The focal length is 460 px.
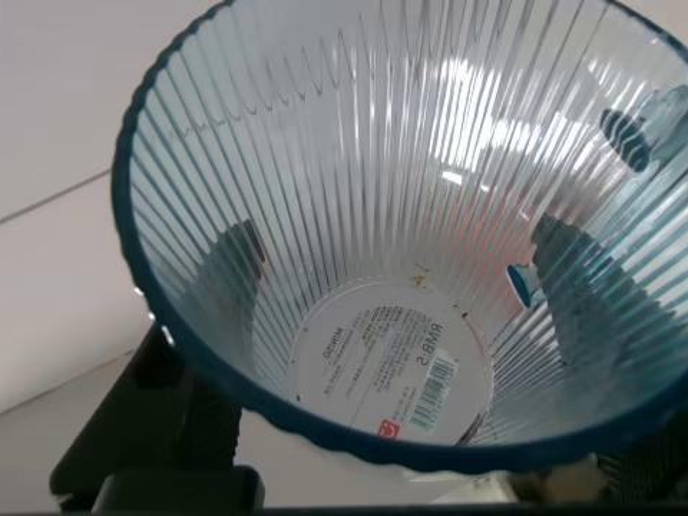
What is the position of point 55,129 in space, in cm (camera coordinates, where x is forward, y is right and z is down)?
(42.6, -26.2, -11.7)

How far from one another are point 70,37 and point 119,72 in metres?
0.044

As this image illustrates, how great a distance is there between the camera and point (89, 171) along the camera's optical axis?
0.456 meters

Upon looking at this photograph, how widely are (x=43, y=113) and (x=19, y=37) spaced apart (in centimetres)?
6.2

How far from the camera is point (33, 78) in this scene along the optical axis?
0.406 meters

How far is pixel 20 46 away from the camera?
39.6cm

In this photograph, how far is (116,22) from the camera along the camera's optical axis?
386 mm

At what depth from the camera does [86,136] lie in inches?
17.11

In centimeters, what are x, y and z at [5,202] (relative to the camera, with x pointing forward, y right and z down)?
(45.3, -32.6, -5.3)

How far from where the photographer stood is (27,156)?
0.434 metres

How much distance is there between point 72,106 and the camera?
418mm

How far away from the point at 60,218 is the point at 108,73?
0.162 metres

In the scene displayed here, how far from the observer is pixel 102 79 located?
1.334 ft

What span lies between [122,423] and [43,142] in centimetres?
45.2

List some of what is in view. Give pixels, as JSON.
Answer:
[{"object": "cup", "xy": [440, 231]}]
